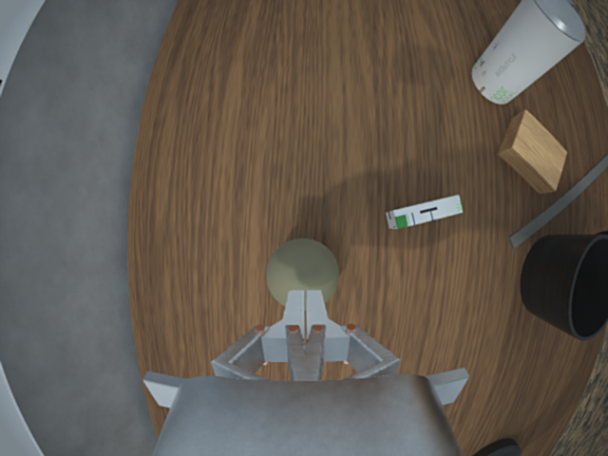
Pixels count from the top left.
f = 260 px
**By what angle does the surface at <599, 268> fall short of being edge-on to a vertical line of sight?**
About 1 deg.

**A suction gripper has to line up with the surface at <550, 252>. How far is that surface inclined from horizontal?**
About 88 deg.

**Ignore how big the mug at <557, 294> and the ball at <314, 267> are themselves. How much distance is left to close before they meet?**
About 0.189 meters.

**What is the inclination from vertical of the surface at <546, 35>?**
About 0 deg.

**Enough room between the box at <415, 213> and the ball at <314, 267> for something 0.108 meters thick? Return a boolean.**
False

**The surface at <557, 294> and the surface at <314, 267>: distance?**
About 0.206 meters.

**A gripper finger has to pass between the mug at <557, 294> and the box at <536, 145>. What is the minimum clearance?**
About 0.043 meters.

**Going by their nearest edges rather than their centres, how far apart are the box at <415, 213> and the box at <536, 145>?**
About 0.081 meters.

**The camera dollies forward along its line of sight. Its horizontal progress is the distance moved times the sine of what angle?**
About 9 deg.

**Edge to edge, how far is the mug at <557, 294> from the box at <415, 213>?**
About 0.105 meters.

